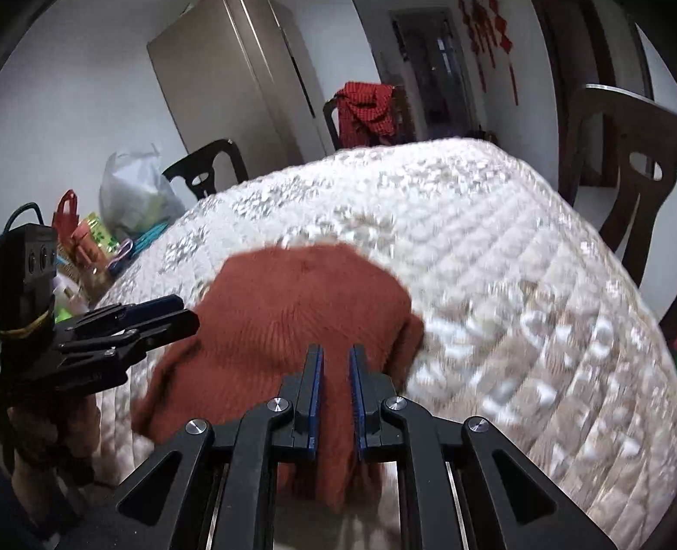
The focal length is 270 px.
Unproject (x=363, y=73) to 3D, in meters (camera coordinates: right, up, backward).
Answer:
(0.187, 1.452, -1.512)

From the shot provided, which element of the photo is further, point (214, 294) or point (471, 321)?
point (214, 294)

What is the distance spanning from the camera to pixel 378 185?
0.405 meters

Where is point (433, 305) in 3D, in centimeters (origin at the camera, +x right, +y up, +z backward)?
(7.1, -2.2, -19.0)

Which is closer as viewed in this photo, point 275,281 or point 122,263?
point 275,281

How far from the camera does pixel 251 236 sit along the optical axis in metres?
0.391

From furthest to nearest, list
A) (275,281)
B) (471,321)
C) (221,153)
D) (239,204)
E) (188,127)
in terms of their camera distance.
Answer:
1. (188,127)
2. (221,153)
3. (239,204)
4. (275,281)
5. (471,321)

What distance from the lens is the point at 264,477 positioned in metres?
0.047

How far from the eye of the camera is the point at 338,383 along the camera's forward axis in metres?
0.116

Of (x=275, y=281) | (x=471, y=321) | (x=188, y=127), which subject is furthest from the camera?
(x=188, y=127)

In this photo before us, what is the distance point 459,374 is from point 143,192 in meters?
1.045

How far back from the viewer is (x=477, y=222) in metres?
0.256

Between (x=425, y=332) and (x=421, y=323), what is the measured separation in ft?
0.042

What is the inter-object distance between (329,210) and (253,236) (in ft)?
0.401

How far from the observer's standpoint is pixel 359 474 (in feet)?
0.317

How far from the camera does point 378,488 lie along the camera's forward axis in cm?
9.9

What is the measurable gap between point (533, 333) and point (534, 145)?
2537 millimetres

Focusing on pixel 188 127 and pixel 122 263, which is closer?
pixel 122 263

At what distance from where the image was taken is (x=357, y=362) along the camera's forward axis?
4.06 inches

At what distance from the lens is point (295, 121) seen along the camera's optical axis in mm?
1119

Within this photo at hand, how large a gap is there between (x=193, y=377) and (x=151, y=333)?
0.039m

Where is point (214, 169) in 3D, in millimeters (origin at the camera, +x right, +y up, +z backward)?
(-484, 421, -913)

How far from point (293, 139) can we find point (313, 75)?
0.835m
